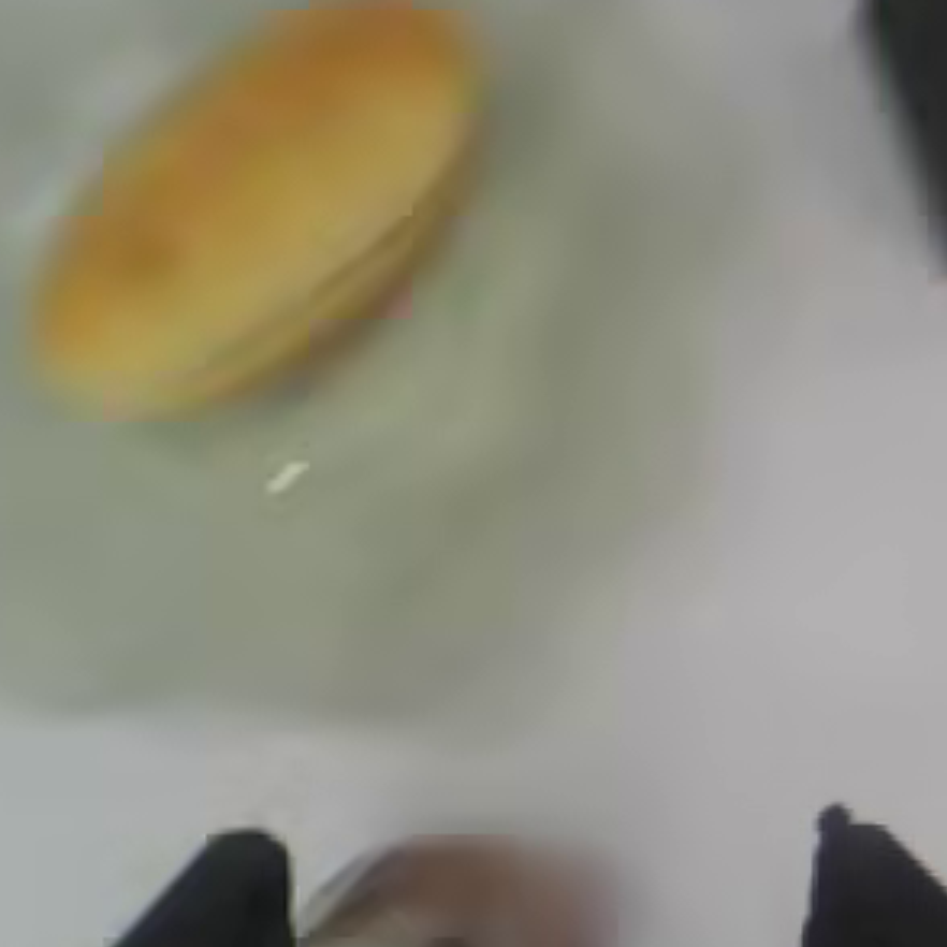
Operator: From the image, estimate how long the bread really is.
Robot: 10.4 cm.
Operator: Estimate the bread's real width, not how big it looks in the image.
Robot: 5.4 cm.
